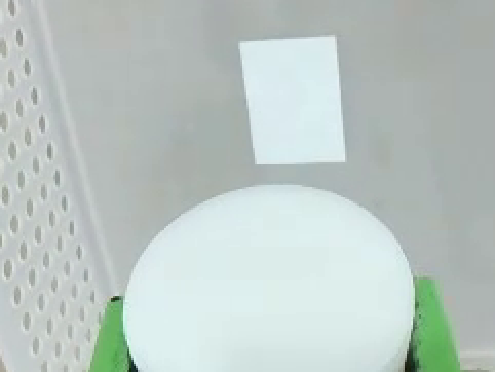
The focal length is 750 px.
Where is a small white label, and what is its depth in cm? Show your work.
Pixel: (292, 75)
Edge pixels: (288, 40), (297, 163)
Span in the image = √((297 − 288)² + (163 − 40)²) = 123 px
Real span ≈ 4.9 cm
Distance from the camera = focal length × real span / span in the image = 750 × 4.9 / 123 = 29.9 cm
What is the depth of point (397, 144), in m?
0.283
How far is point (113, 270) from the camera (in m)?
0.332
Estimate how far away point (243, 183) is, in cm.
30.1
